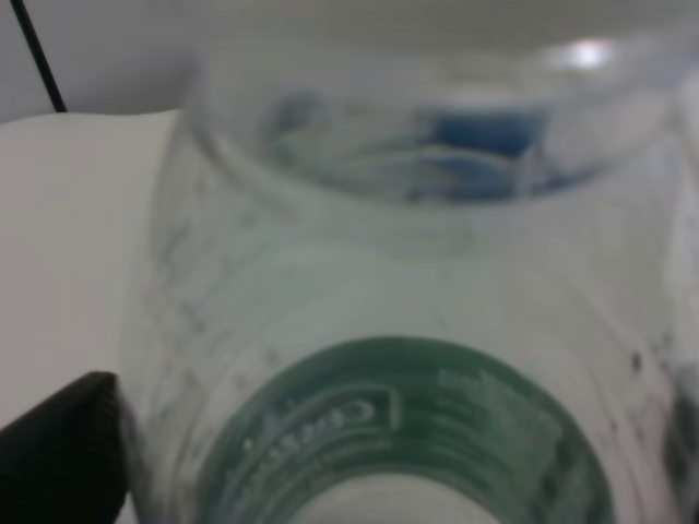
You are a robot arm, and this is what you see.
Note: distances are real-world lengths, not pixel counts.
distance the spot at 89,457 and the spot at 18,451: 0.4 inches
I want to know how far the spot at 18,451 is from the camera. 3.4 inches
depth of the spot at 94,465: 3.7 inches
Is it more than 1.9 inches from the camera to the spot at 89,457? yep
